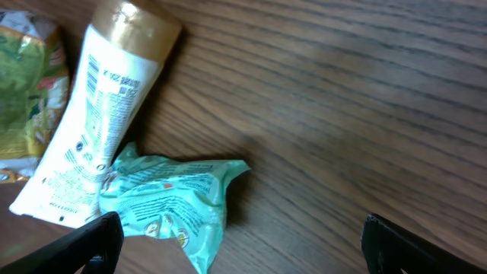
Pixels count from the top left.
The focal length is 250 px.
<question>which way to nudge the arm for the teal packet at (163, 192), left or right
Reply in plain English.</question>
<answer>Horizontally, the teal packet at (163, 192) is offset from the gripper to the left.</answer>
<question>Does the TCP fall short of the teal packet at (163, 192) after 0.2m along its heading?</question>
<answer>No</answer>
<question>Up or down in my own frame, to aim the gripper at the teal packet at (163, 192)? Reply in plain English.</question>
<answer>For pointing at the teal packet at (163, 192), the required vertical shift in gripper coordinates is down.</answer>
